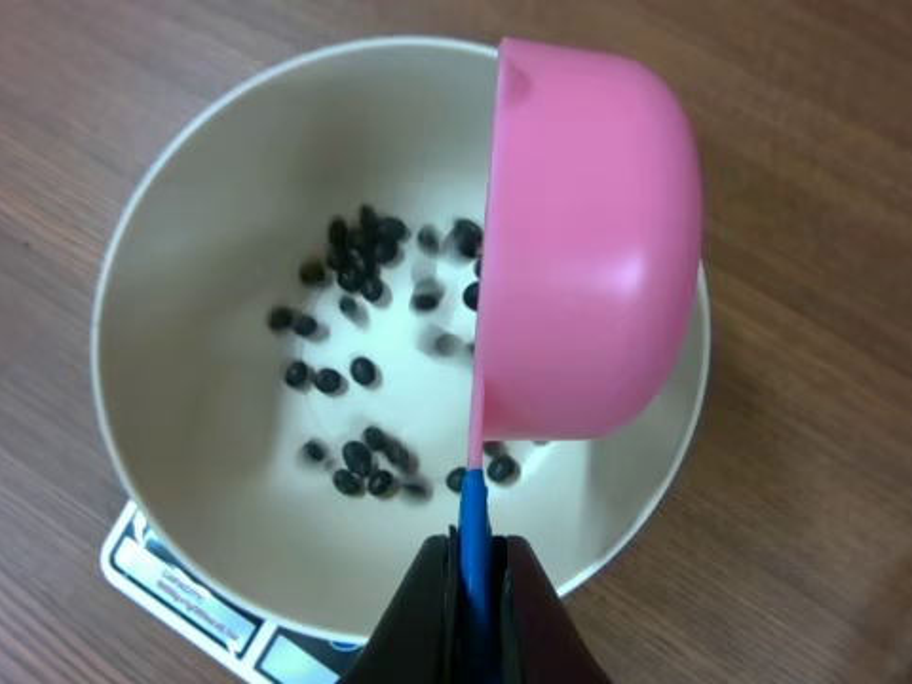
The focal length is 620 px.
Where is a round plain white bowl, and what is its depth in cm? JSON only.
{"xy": [356, 126], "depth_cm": 20.9}
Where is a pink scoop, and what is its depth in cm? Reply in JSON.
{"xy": [591, 219], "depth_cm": 8.7}
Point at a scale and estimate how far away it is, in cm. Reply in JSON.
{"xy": [270, 656], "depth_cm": 23.3}
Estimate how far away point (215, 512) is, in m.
0.18
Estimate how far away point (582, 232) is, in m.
0.09
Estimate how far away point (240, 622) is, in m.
0.24
